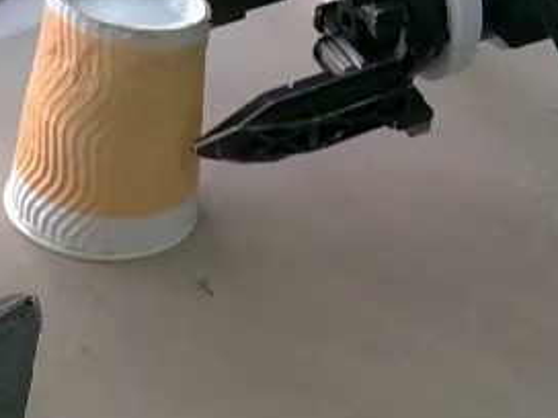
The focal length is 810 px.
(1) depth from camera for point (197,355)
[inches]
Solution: 10.2 inches, roughly.
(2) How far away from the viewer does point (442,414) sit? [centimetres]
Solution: Roughly 26.5 centimetres.
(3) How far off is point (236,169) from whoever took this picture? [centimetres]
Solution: Close to 35.1 centimetres.
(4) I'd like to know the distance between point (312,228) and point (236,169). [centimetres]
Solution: 4.6 centimetres
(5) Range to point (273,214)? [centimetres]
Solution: Depth: 33.2 centimetres.
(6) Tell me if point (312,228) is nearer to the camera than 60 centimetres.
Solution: Yes.
